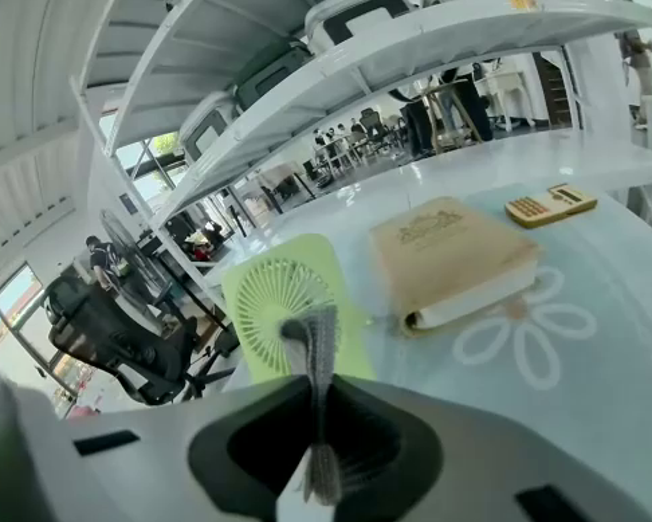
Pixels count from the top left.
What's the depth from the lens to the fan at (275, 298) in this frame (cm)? Close to 17.5 cm.
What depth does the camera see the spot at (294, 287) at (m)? I'd estimate 0.168 m.
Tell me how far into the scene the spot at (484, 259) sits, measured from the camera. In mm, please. The depth is 173 mm.
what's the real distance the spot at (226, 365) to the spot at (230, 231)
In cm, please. approx 367.5 cm
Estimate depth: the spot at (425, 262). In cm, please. Around 21.7 cm.
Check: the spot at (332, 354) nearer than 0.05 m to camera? nope
